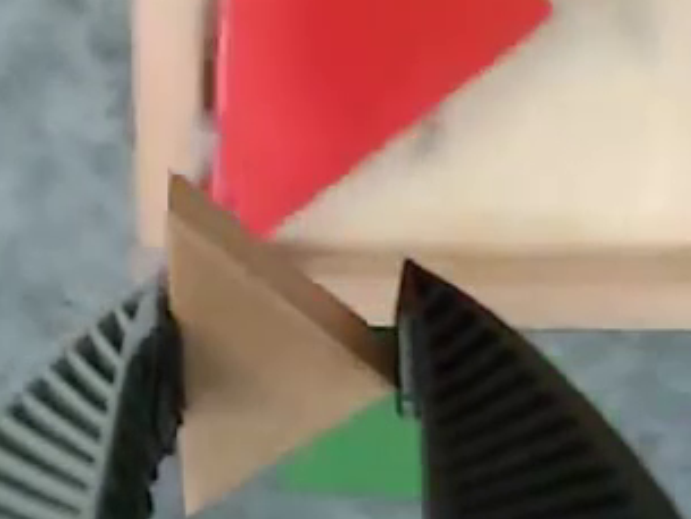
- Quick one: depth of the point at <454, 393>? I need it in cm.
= 10.7
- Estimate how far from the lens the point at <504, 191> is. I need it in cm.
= 19.3
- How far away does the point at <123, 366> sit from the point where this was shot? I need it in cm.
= 11.0
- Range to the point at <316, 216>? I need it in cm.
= 19.8
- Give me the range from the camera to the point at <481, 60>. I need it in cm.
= 16.8
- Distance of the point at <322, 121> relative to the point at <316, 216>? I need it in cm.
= 2.7
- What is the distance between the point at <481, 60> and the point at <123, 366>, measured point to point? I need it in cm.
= 8.7
